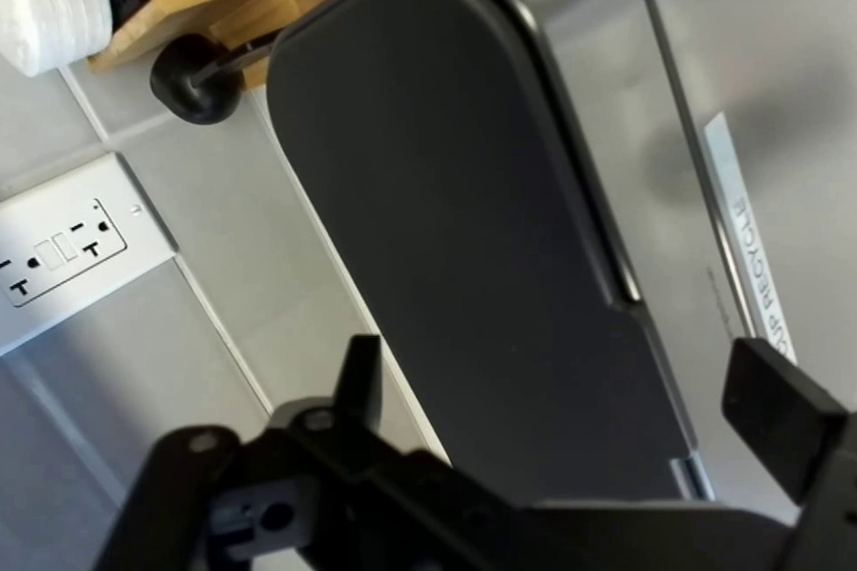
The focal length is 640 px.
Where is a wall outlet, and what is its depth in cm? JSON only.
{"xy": [38, 255], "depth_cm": 35.0}
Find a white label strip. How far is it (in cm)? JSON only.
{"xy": [717, 132], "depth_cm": 18.5}
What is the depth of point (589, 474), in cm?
20.3
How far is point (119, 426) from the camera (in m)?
0.385
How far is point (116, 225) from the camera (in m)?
0.375
